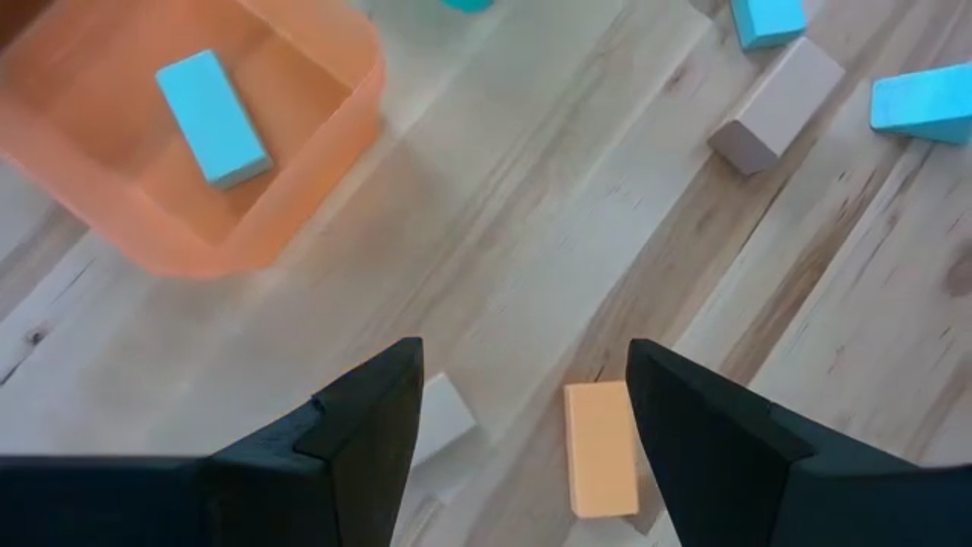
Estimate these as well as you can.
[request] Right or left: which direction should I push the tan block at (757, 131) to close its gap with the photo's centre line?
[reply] left
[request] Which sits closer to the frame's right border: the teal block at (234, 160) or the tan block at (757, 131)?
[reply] the tan block
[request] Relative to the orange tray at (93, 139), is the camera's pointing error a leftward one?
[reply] no
